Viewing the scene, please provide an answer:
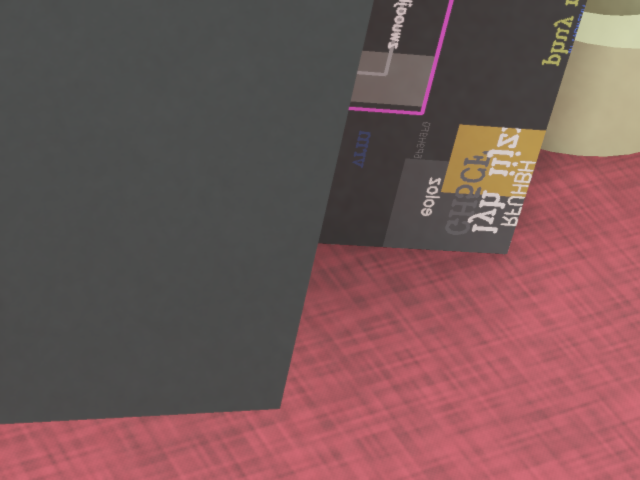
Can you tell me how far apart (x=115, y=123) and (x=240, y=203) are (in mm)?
37

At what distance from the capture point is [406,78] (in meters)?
0.585

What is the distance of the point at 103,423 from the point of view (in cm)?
55.0

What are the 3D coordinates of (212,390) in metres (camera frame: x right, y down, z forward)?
(-0.025, 0.035, 0.445)

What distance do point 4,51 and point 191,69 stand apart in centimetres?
3.8

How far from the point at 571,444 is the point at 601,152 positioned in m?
0.149

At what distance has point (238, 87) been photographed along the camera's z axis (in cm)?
38.6

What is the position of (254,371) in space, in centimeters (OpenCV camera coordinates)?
(-1.5, 3.1, 44.4)

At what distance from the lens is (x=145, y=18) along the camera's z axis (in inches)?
14.55

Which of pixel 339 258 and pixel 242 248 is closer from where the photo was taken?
pixel 242 248

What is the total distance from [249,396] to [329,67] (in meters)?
0.096

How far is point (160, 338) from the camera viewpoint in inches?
16.90

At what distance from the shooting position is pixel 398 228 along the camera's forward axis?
2.053 ft

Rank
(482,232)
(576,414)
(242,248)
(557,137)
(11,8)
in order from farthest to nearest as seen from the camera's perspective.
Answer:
(557,137) → (482,232) → (576,414) → (242,248) → (11,8)

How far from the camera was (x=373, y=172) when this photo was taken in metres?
0.609

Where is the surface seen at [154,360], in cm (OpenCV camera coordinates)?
(-3.8, 2.7, 43.4)

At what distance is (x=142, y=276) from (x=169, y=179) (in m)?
0.027

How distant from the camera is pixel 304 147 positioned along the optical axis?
40.1cm

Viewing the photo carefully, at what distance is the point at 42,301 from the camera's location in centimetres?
41.3

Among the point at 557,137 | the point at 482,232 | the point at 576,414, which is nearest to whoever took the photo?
the point at 576,414

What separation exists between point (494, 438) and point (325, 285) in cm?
7.8

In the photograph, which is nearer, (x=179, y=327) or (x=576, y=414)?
(x=179, y=327)

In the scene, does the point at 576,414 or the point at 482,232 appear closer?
the point at 576,414
